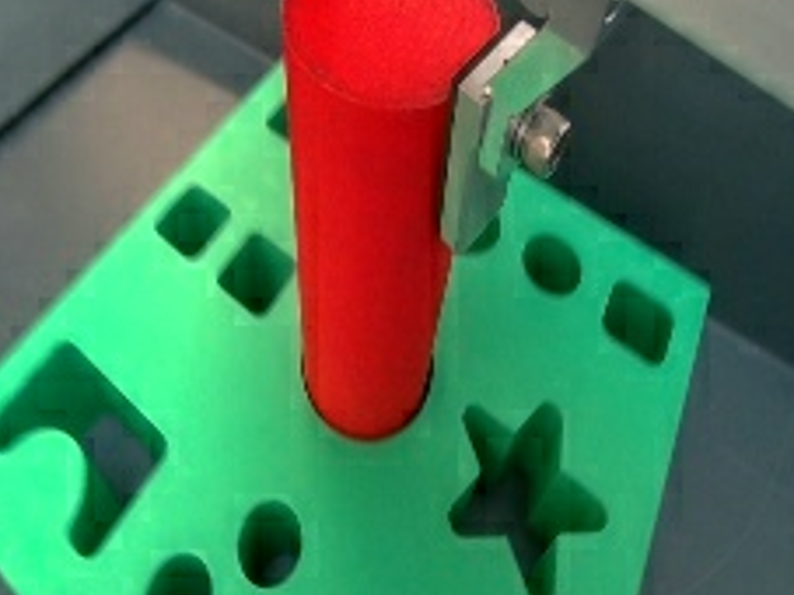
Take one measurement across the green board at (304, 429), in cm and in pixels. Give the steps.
Actual size: about 23.8 cm
Edge pixels: (43, 319), (643, 573)
Apparent size = sqrt((643 - 43)^2 + (573 - 319)^2) = 652 px
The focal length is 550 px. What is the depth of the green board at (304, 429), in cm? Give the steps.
Distance from the camera = focal length * actual size / apparent size = 550 * 23.8 / 652 = 20.1 cm
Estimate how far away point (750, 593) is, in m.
0.228
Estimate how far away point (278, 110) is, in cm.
28.9
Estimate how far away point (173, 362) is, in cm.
21.6
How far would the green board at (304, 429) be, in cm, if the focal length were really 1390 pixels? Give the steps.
Distance from the camera = focal length * actual size / apparent size = 1390 * 23.8 / 652 = 50.7 cm
